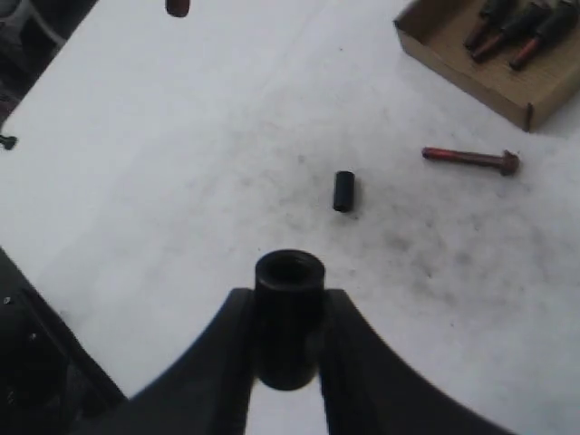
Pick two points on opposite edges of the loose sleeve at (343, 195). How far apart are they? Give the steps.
Actual span ≈ 3.8 cm
Endpoints: (343, 212), (345, 170)
Span in pixels = √((345 − 343)² + (212 − 170)²) = 42 px
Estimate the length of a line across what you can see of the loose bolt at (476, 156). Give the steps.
Actual span ≈ 7.1 cm
Endpoints: (429, 146), (518, 165)
Span in pixels = √((518 − 429)² + (165 − 146)²) = 91 px
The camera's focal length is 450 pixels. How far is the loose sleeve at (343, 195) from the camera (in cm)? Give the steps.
Distance = focal length × actual span ÷ span in pixels = 450 × 3.8 ÷ 42 = 40.7 cm
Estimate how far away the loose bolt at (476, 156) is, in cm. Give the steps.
Distance = focal length × actual span ÷ span in pixels = 450 × 7.1 ÷ 91 = 35.1 cm
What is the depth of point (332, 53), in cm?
48.3
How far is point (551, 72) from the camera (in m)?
0.374
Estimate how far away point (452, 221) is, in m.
0.362
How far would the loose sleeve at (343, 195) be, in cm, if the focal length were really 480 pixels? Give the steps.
Distance = focal length × actual span ÷ span in pixels = 480 × 3.8 ÷ 42 = 43.4 cm
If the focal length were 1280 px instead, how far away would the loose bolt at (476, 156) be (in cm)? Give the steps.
Distance = focal length × actual span ÷ span in pixels = 1280 × 7.1 ÷ 91 = 99.9 cm
